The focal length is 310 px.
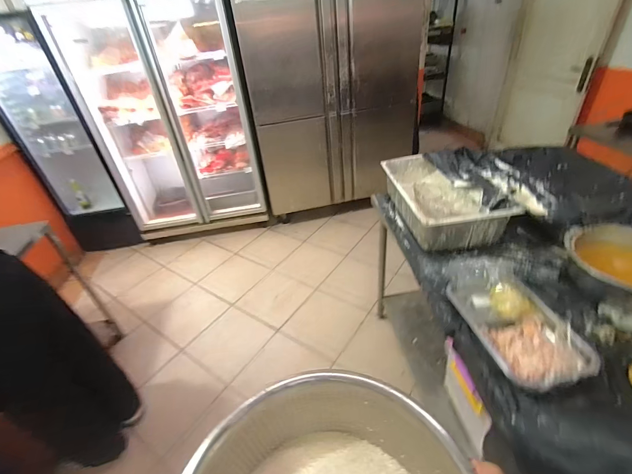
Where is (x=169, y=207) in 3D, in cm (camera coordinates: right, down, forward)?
(-120.9, -24.4, 259.0)

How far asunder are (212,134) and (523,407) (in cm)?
245.9

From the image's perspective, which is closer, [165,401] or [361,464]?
[361,464]

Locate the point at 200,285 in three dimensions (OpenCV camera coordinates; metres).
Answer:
(-0.868, 0.364, 2.354)

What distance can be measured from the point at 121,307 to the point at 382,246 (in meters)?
1.937

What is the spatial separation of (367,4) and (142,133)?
1.834 meters

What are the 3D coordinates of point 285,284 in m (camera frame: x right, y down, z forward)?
(-0.213, 0.324, 2.156)

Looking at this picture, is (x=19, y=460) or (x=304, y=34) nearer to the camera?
(x=19, y=460)

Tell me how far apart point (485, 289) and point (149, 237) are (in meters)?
2.579

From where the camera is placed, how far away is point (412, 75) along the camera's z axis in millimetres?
2177

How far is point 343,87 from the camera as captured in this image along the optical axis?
2172mm

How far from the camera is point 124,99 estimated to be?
2206mm

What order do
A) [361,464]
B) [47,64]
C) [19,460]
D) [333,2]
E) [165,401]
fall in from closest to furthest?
[361,464] → [19,460] → [165,401] → [333,2] → [47,64]

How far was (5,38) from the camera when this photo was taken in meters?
1.892

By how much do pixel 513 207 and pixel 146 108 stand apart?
239.7cm

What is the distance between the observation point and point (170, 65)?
2.242 meters

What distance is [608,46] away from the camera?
198.2 centimetres

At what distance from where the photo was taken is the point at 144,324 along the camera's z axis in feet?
6.177

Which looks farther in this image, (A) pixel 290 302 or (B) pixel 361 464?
(A) pixel 290 302

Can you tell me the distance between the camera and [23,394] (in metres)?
1.169

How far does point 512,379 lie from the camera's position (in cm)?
67.1

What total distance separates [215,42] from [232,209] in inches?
48.28

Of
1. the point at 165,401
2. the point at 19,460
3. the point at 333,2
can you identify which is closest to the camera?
the point at 19,460
